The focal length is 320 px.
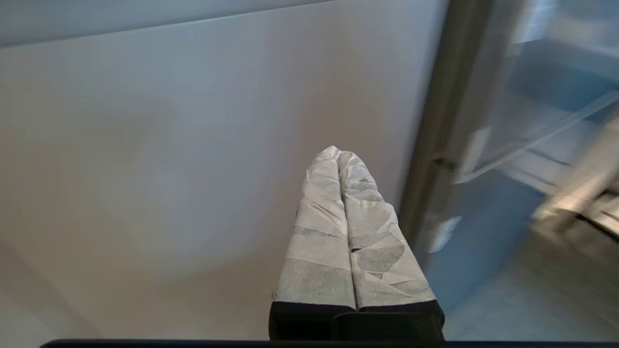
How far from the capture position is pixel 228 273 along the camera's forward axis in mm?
440

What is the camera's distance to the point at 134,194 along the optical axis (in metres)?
0.293

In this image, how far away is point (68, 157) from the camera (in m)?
0.243

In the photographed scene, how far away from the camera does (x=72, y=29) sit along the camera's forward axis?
199 mm

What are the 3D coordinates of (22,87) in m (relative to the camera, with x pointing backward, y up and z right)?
(-0.202, 0.058, -0.187)

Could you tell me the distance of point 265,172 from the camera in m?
0.361

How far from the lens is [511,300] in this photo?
116.8 cm

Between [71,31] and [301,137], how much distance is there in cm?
21.9

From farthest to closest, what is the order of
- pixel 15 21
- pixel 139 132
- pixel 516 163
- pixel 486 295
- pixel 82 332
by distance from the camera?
1. pixel 486 295
2. pixel 516 163
3. pixel 82 332
4. pixel 139 132
5. pixel 15 21

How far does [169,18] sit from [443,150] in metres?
0.449

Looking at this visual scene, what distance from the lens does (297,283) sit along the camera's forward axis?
0.240 feet

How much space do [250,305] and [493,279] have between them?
3.629 feet

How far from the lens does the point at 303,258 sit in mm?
80

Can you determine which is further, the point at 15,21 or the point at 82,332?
the point at 82,332

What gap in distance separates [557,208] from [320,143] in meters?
1.657

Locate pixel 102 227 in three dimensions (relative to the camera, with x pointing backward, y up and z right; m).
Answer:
(-0.296, -0.048, -0.198)

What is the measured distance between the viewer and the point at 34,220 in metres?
0.259

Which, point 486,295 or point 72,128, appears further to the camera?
point 486,295

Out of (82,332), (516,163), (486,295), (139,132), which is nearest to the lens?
(139,132)

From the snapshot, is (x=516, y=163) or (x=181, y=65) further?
(x=516, y=163)

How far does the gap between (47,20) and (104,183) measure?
130 millimetres

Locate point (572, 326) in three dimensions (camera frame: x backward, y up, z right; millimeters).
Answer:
(-1109, -532, 931)

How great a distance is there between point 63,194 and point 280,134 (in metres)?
0.200
